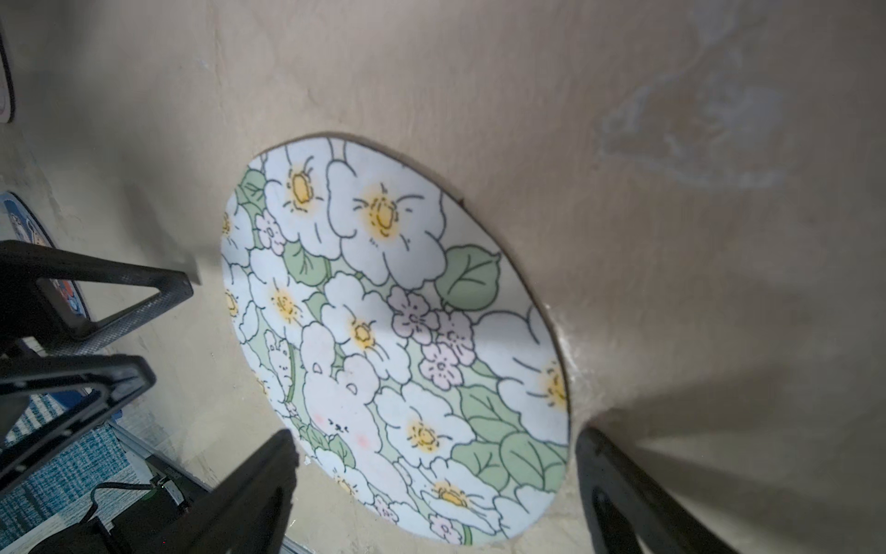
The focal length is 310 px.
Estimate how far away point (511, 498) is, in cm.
11.7
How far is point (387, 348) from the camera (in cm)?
12.1
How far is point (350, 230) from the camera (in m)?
0.109
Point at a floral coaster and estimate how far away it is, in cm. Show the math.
Position in the image: (392, 331)
Endpoints: (259, 155), (530, 523)
Apparent span = √((530 - 259)² + (523 - 155)²) = 457 px
Actual span ≈ 16.5 cm
Distance = focal length · actual span / apparent span = 310 · 16.5 / 457 = 11.2 cm
